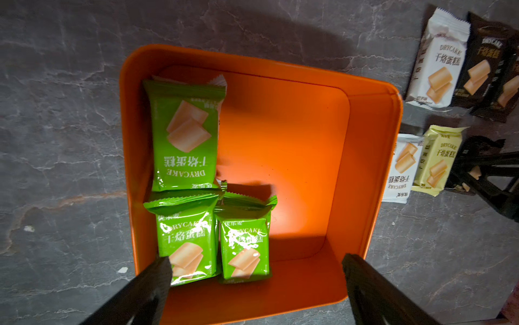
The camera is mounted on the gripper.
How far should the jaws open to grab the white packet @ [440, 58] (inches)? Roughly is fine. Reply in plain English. The real-world width of the white packet @ [440, 58] is close to 2 inches.
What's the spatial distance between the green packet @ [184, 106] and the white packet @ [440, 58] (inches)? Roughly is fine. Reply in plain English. The white packet @ [440, 58] lies at a distance from the green packet @ [184, 106] of about 10 inches.
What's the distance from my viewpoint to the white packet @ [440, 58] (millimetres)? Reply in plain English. Seen from the camera, the white packet @ [440, 58] lies at a depth of 183 millimetres.
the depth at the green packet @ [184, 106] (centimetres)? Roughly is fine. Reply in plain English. Seen from the camera, the green packet @ [184, 106] lies at a depth of 12 centimetres.
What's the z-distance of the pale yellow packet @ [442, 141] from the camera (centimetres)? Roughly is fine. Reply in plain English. The pale yellow packet @ [442, 141] is at a depth of 21 centimetres.
